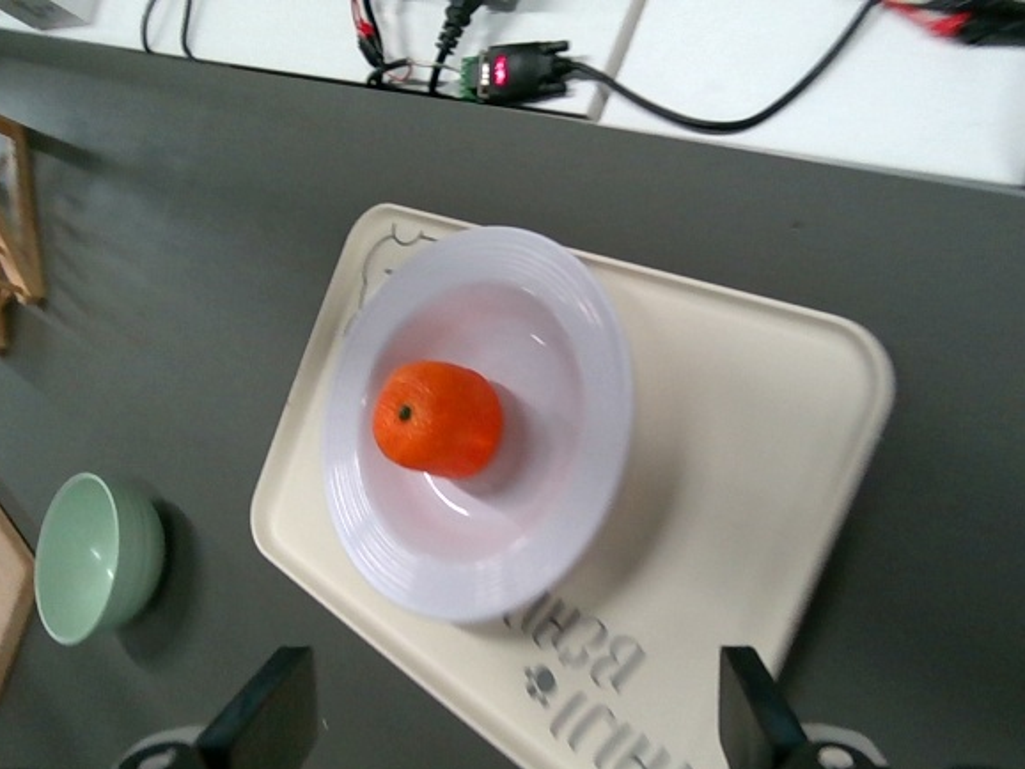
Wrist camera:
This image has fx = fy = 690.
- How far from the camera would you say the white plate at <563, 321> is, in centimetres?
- about 37.6 centimetres
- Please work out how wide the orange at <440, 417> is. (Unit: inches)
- about 2.8 inches
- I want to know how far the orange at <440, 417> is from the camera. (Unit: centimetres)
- about 36.2 centimetres
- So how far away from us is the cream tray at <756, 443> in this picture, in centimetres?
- about 32.5 centimetres
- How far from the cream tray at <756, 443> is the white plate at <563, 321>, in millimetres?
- about 123 millimetres
